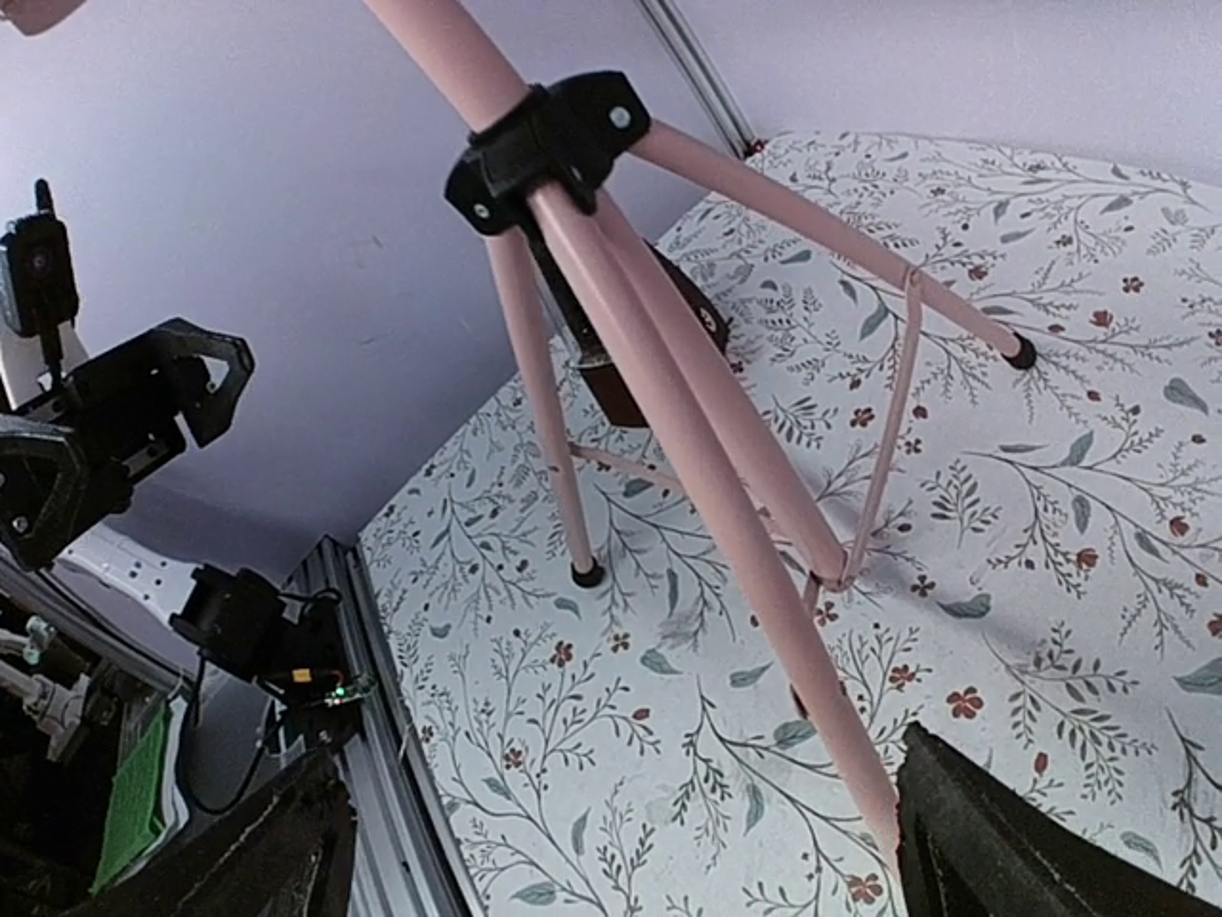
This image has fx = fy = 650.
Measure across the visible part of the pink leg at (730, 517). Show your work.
Real size ≈ 1.2 cm
Opposite edges: (710, 529), (752, 506)
Apparent size = √((752 − 710)² + (529 − 506)²) = 48 px
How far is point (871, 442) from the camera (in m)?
0.382
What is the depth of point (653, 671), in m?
0.370
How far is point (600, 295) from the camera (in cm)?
15.0
